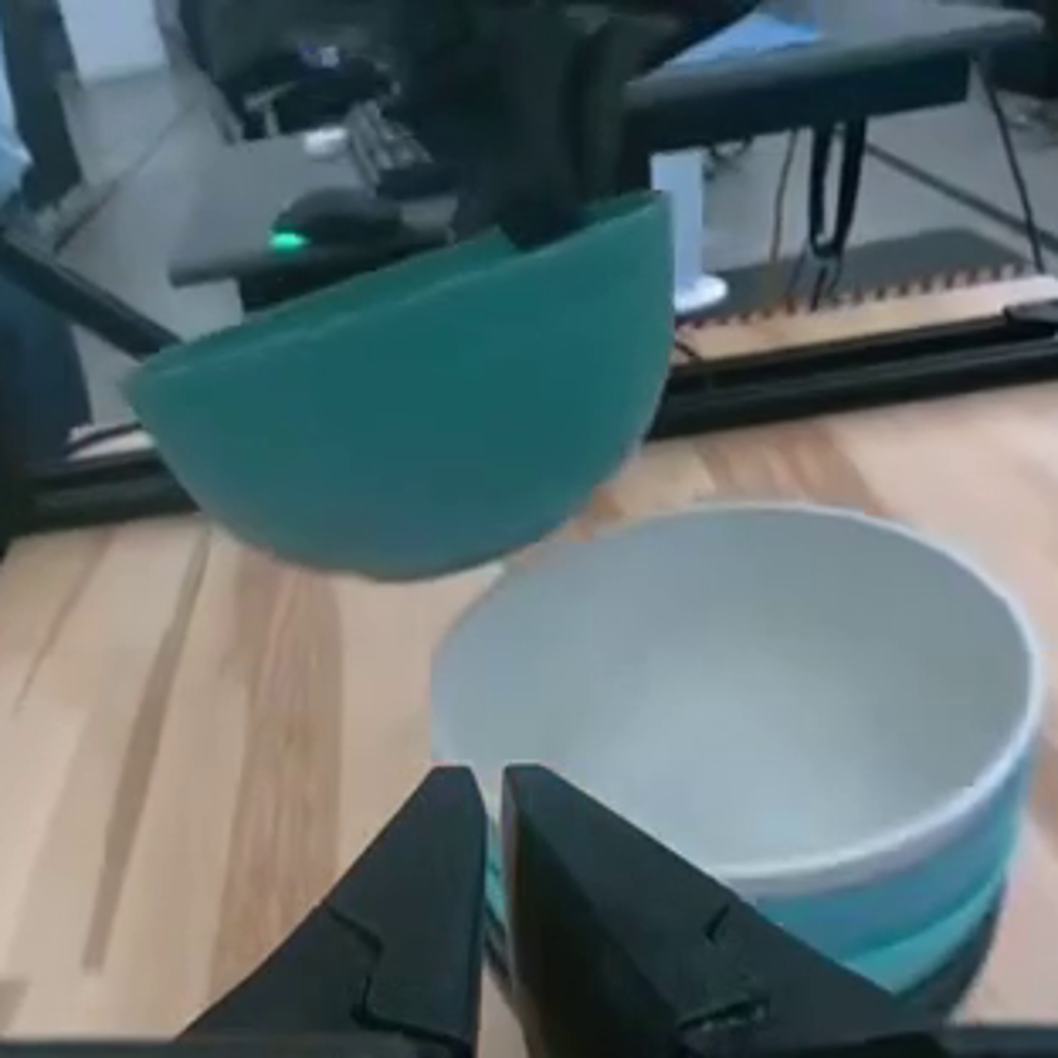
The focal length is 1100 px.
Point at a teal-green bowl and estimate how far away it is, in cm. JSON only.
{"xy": [395, 425], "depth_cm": 24.5}
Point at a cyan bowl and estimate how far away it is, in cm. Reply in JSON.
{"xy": [757, 662], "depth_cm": 35.1}
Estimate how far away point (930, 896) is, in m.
0.235
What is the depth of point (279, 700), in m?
0.545
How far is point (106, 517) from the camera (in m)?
0.741
